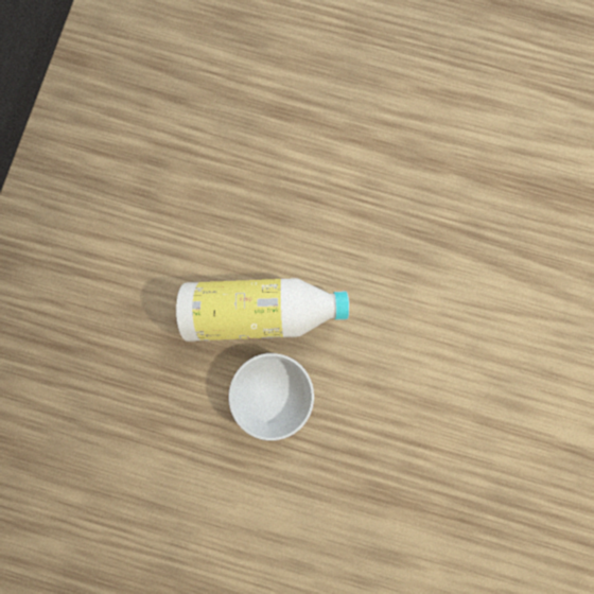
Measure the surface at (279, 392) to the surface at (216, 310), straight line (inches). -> ~5 inches
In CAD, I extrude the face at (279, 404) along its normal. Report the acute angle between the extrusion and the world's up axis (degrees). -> ~0°
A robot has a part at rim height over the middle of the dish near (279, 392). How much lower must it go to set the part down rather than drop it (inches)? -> ~1 inch
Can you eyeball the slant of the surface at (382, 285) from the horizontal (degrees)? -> ~0°
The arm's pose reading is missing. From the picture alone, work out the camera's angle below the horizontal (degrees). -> ~85°
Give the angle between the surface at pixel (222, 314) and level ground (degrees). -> ~10°
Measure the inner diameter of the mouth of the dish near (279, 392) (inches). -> ~3 inches
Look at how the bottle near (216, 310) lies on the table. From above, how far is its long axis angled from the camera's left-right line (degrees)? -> ~2°
